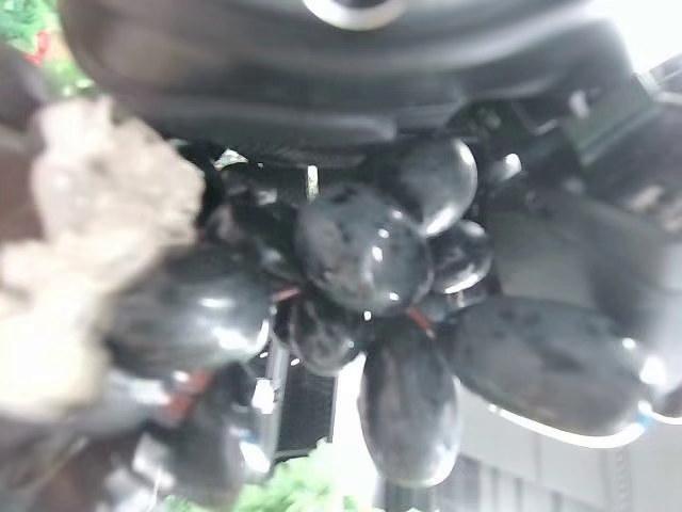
Prompt: From where this photo was taken, how far away is point 531,235? Use cm.
Response: 6.9 cm

Prompt: How far would I have to move to get from point 531,235 to point 6,129 in a straight line? Use cm.
Response: 11.6 cm

Prompt: What's the depth to point 563,222? Use cm.
Response: 6.3 cm

